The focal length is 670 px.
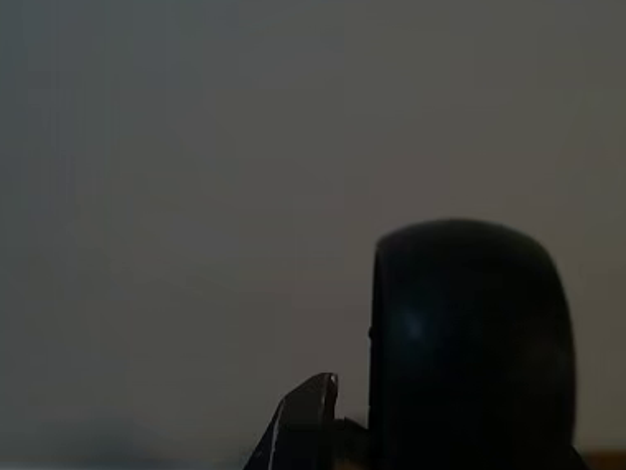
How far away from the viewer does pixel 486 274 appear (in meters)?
0.067

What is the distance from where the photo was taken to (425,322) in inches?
2.57

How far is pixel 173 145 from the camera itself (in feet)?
1.433

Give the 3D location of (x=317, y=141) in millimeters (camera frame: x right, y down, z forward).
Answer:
(1, -61, 434)

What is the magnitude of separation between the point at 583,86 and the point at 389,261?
38.7 cm

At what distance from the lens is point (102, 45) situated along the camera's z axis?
1.303ft

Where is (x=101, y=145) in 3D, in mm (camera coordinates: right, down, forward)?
(-138, -57, 437)

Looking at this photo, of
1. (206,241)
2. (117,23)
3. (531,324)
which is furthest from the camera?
(206,241)

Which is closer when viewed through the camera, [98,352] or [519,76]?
[519,76]

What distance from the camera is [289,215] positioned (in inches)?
18.42

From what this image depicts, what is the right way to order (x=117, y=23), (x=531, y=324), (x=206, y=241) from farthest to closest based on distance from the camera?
(x=206, y=241)
(x=117, y=23)
(x=531, y=324)

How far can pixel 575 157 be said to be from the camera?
0.443 m

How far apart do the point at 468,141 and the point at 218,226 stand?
0.182 m

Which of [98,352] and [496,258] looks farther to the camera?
[98,352]

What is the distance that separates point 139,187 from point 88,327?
145 mm

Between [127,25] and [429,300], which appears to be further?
[127,25]

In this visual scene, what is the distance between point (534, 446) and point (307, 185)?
1.296ft

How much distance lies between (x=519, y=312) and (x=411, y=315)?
11 mm

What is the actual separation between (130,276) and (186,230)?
64 mm

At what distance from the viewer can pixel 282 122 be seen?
426 millimetres

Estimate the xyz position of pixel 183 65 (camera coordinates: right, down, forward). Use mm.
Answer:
(-78, -101, 404)

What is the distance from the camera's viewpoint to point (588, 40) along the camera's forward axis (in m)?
0.396

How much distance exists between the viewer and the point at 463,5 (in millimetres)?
383
